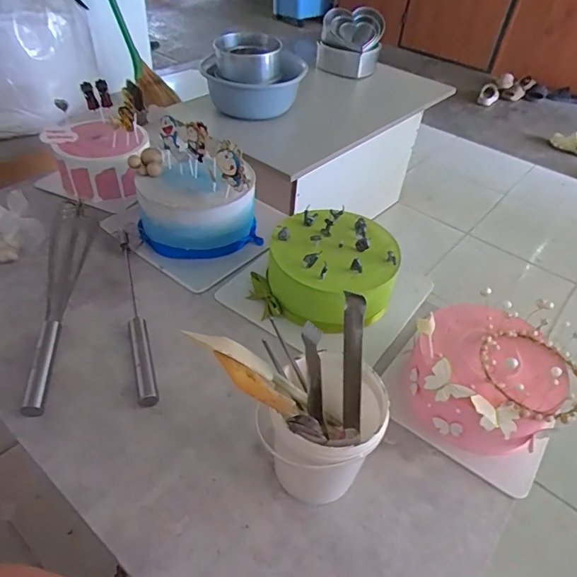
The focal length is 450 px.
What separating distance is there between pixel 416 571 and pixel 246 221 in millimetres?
550

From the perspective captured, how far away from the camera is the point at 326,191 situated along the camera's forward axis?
127.7cm

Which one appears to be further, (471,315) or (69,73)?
(69,73)

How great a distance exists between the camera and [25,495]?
3.123 ft

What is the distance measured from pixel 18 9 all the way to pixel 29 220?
448 millimetres

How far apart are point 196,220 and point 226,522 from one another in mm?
442

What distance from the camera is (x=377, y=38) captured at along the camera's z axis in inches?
59.58

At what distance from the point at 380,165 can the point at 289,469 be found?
1.163 m

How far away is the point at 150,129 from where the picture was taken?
0.917 metres

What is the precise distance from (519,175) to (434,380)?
1.844 m

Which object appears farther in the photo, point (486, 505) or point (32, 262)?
point (32, 262)

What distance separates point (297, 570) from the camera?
1.485 ft

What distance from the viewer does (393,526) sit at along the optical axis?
0.485 meters

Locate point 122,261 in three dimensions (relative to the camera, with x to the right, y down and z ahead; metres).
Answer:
(-0.275, -0.044, 0.752)

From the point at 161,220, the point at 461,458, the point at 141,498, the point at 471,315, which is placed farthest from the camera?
the point at 161,220

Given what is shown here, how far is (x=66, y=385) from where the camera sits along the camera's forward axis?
0.585 metres

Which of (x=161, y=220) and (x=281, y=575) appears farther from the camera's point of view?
(x=161, y=220)

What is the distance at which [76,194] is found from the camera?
86.1cm

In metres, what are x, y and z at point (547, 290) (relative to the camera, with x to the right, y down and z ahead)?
(0.872, 0.006, 1.526)

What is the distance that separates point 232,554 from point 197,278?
41.1 cm

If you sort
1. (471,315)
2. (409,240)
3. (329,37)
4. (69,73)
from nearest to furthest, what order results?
(471,315)
(69,73)
(329,37)
(409,240)

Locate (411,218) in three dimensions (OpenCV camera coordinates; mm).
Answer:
(493, -280, 1822)

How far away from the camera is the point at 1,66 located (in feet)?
3.090
